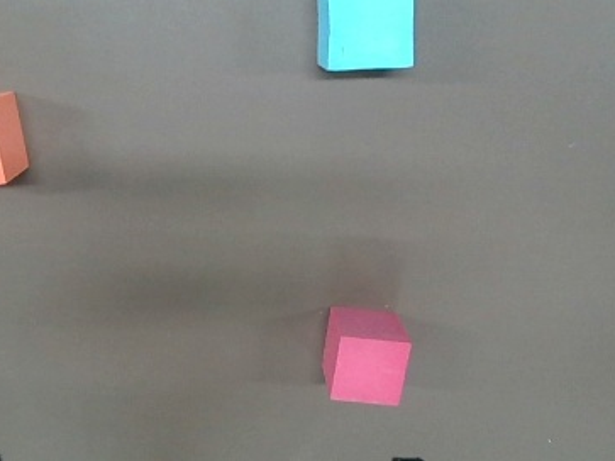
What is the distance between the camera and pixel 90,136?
52.2 centimetres
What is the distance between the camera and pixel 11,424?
59.1 centimetres
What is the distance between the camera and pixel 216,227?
55.5 centimetres
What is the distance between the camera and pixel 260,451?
62.5 centimetres
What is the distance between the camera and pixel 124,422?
60.1 centimetres
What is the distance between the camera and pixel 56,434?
59.9 centimetres
